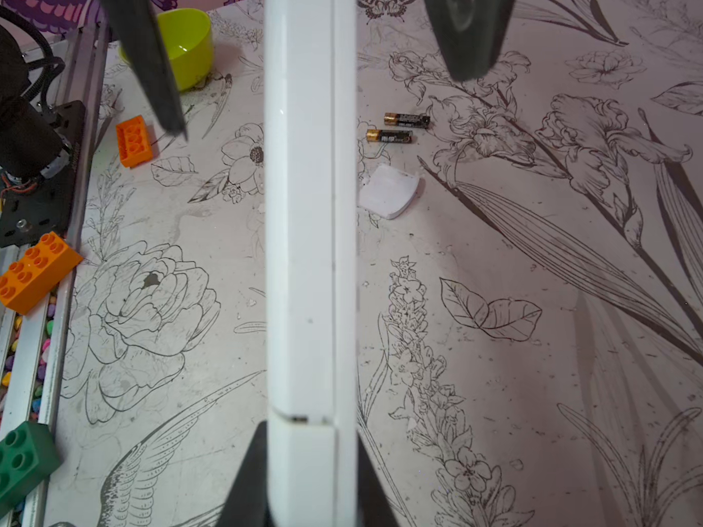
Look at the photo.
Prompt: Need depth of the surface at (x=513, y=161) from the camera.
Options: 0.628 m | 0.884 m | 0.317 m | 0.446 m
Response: 0.317 m

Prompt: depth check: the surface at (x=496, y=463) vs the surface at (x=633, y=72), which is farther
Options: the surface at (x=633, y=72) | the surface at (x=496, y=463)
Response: the surface at (x=633, y=72)

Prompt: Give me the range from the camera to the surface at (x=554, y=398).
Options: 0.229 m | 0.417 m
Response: 0.229 m

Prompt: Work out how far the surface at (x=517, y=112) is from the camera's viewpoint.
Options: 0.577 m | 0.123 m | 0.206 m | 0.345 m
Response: 0.345 m

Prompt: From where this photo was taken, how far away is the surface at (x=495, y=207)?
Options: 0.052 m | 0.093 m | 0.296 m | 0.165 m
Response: 0.296 m

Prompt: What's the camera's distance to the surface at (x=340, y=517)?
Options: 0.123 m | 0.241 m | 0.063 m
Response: 0.063 m

